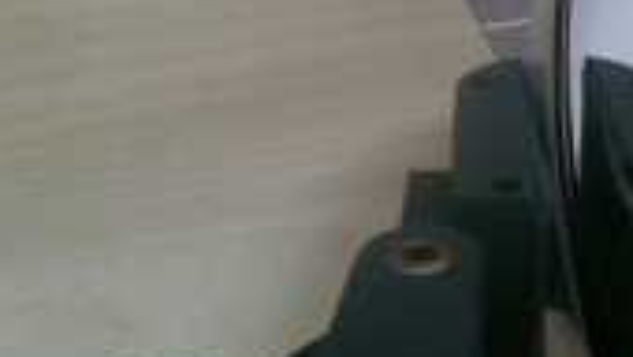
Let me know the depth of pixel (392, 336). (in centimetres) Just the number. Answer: 6.3
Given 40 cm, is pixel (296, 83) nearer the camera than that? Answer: Yes.
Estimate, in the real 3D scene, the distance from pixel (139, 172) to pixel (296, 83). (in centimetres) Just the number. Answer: 3.8
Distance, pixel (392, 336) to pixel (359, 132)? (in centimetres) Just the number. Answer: 11.5
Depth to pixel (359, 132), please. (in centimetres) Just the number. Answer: 17.5
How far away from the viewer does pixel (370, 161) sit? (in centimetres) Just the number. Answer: 17.2
